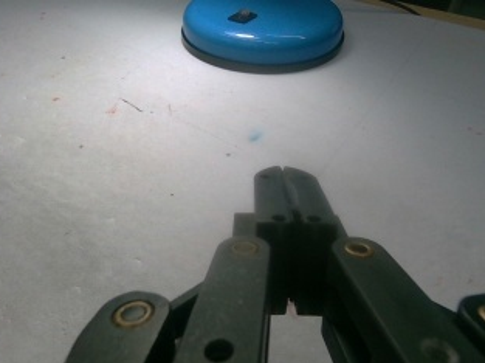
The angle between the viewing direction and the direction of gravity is 45°.
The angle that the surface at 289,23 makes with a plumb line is 87°.
